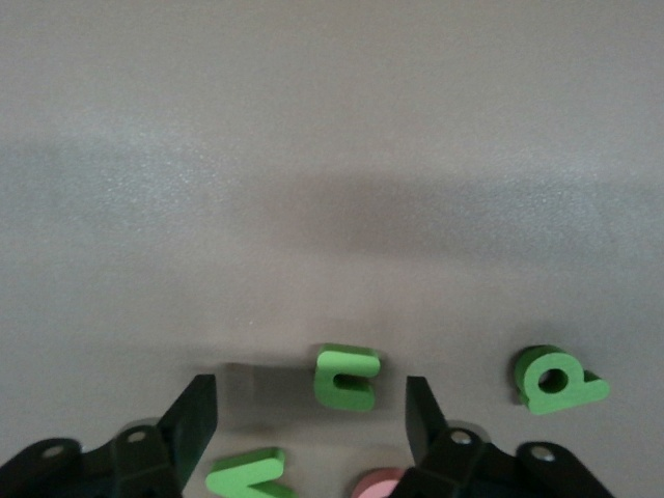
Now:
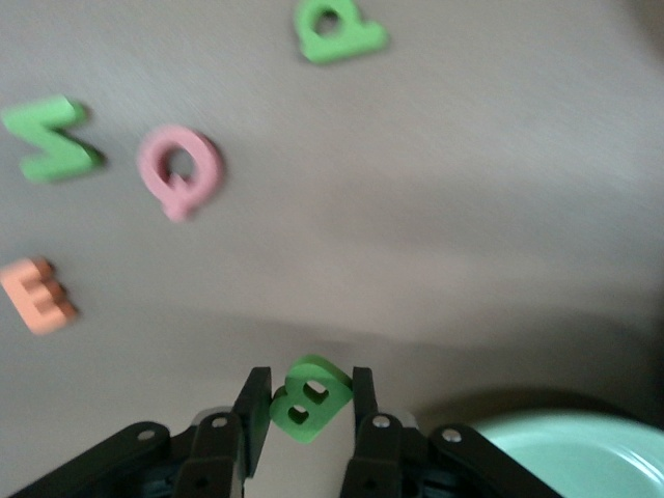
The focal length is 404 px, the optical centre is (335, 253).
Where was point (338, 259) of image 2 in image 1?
out of view
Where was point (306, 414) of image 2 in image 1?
moved
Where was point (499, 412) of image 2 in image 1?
out of view
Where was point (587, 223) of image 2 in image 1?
out of view
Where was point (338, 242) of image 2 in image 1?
out of view
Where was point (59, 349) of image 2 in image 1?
out of view
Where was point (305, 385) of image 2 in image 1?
moved
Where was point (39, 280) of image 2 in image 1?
out of view
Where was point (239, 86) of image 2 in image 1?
hidden
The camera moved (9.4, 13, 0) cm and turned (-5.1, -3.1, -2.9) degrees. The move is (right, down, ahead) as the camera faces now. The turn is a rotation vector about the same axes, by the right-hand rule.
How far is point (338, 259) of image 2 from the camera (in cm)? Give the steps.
Match in image 1: out of view, so can't triangulate
Depth ≈ 18.5 cm
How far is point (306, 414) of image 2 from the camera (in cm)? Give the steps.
Match in image 1: it moved, so can't triangulate
Depth ≈ 15.8 cm
